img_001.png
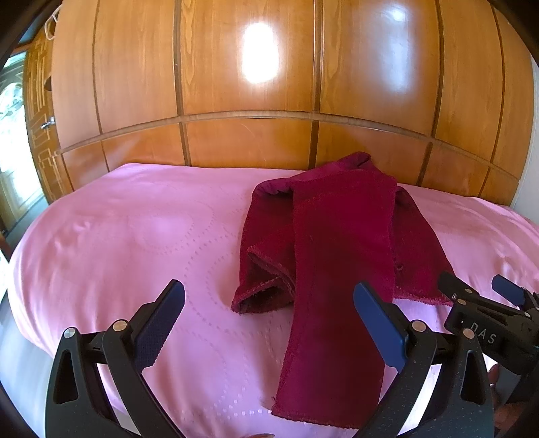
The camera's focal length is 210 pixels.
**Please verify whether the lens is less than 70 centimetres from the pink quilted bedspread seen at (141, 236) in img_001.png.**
yes

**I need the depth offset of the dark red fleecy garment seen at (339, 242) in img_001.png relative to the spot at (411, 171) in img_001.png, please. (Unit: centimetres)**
-29.5 centimetres

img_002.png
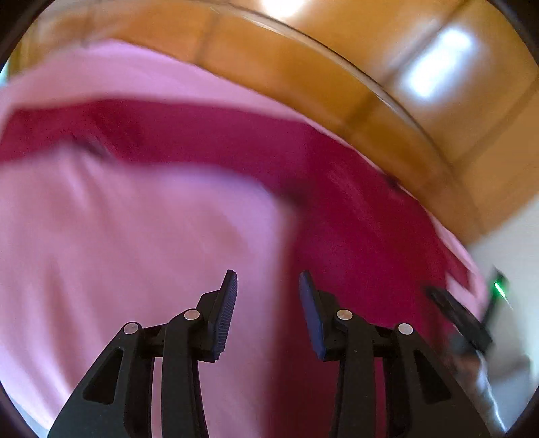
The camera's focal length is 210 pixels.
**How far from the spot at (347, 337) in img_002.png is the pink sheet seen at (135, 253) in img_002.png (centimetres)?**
15.0 centimetres

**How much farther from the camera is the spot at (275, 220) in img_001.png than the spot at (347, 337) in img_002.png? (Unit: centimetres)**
28.9 centimetres

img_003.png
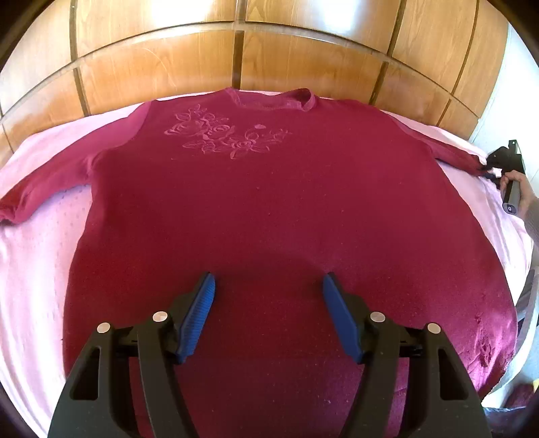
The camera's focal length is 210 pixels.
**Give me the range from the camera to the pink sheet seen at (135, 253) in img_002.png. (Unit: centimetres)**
13.3 centimetres

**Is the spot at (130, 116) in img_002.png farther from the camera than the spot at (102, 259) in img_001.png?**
no

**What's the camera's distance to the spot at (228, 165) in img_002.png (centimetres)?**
22.1 centimetres

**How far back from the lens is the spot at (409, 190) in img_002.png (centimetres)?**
59.1 centimetres

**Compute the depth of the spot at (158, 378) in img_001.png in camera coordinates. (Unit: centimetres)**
14.6 centimetres

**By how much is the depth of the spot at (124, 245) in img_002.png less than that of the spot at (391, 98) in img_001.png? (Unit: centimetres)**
30.6 centimetres

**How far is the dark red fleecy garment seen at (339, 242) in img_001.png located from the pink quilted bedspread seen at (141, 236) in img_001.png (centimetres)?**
33.0 centimetres

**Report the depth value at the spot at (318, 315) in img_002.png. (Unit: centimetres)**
8.0 centimetres

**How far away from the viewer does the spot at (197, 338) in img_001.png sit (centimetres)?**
19.2 centimetres

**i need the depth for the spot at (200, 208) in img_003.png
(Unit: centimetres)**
15.0 centimetres

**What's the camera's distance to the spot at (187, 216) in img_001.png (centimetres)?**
37.5 centimetres

